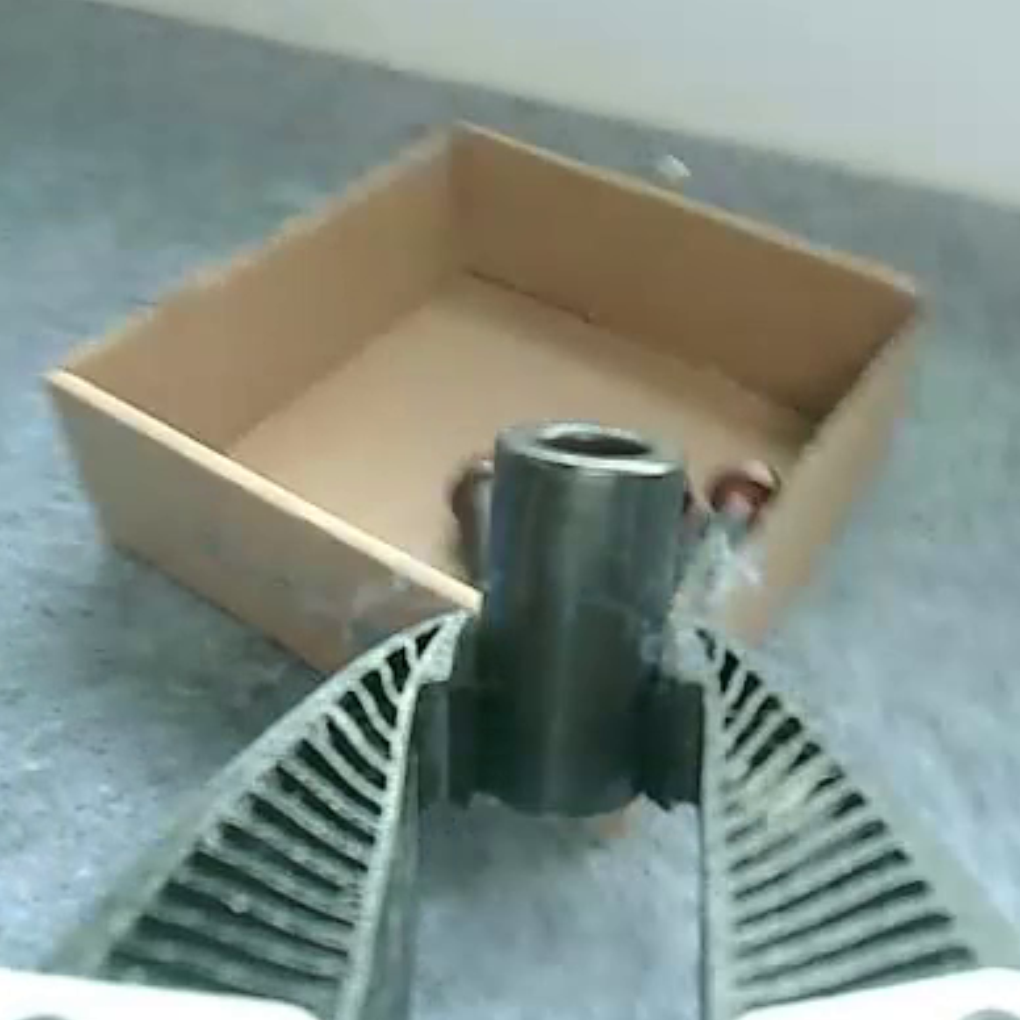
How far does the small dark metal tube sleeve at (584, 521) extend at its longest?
3.7cm

